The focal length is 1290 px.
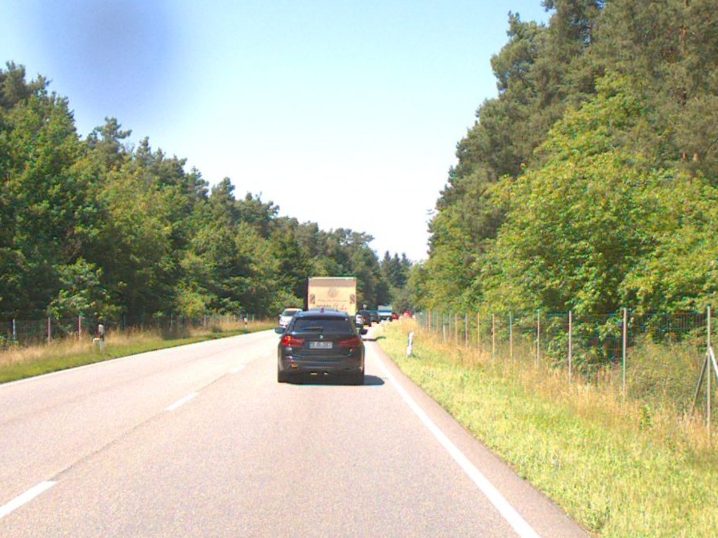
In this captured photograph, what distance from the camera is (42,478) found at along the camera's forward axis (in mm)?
11489

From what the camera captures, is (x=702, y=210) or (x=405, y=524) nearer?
(x=405, y=524)

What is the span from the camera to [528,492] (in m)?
11.1

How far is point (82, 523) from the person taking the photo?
915 centimetres

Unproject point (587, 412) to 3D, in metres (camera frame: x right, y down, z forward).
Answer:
(3.31, 1.98, 18.69)

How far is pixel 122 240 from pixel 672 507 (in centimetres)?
5825

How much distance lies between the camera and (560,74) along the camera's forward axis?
70243 millimetres

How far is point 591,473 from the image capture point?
1116cm

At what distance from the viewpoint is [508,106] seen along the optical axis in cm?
8033

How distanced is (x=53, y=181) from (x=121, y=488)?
5179 centimetres

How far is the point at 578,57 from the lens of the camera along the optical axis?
68.3 metres

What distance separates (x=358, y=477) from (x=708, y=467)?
3513 millimetres

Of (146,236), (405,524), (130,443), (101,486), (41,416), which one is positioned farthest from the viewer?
(146,236)

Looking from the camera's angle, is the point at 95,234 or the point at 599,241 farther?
the point at 95,234

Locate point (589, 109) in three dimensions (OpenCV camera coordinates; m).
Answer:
(9.28, -6.09, 52.28)

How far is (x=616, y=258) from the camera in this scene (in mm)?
38009

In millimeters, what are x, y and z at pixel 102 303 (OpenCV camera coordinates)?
(-11224, 1442, 56474)

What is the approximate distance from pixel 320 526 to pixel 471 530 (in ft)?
3.54

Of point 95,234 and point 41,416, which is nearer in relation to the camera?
point 41,416

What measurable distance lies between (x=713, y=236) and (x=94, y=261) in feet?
112

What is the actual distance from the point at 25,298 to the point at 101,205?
10.2 m

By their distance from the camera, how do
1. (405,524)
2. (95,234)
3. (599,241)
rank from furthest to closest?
1. (95,234)
2. (599,241)
3. (405,524)

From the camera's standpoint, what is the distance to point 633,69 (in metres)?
47.8
